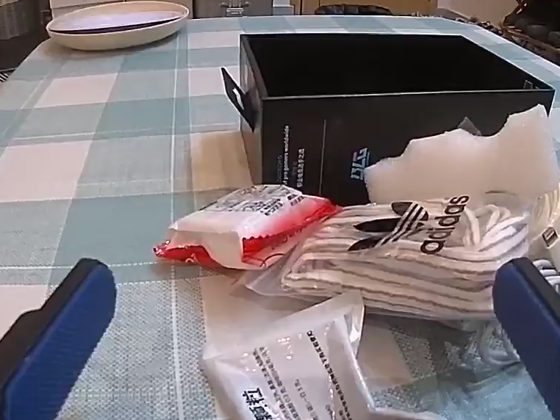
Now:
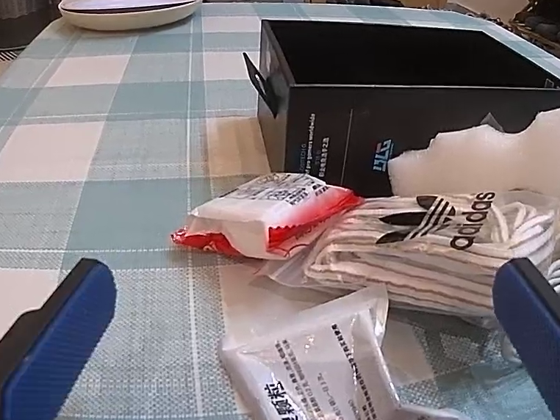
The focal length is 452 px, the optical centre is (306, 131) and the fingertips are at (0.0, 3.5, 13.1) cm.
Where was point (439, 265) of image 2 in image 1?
[412, 270]
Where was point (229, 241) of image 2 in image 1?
[209, 253]
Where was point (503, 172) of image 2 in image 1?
[478, 175]
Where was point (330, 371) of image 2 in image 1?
[307, 378]
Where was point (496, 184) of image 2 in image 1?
[471, 187]
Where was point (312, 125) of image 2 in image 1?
[287, 136]
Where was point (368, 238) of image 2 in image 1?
[342, 245]
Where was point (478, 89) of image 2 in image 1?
[455, 93]
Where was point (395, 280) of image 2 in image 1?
[370, 286]
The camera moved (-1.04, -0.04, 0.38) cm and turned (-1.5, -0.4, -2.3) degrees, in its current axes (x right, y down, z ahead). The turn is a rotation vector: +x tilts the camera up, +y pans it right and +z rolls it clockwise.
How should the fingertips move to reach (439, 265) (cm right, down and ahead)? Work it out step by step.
Same point in image 1: (412, 270)
Lens distortion: too large to triangulate
Depth ≈ 14.8 cm
Right of the camera ≈ 4.6 cm
Down from the camera ≈ 4.7 cm
From the fingertips = (right, down, depth) - fingertips = (4.6, 4.7, 14.8) - (0.0, 3.5, 13.1) = (4.6, 1.2, 1.7) cm
Is that point where the fingertips would close? maybe
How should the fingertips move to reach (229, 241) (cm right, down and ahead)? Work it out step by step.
Same point in image 1: (209, 253)
Lens distortion: too large to triangulate
Depth ≈ 19.0 cm
Right of the camera ≈ -3.3 cm
Down from the camera ≈ 4.8 cm
From the fingertips = (right, down, depth) - fingertips = (-3.3, 4.8, 19.0) - (0.0, 3.5, 13.1) = (-3.3, 1.3, 5.9) cm
Is that point where the fingertips would close? no
